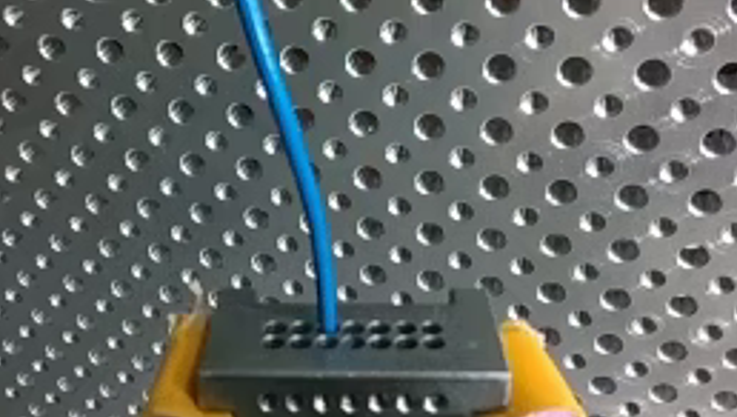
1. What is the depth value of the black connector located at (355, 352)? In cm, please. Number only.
11.4
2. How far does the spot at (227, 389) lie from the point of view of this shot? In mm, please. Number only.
111
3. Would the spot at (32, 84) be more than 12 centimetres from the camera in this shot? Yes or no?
Yes.
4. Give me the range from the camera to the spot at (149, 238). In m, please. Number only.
0.311
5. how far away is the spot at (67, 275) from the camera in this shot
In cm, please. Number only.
33.2
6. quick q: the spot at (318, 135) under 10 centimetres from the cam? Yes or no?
No.
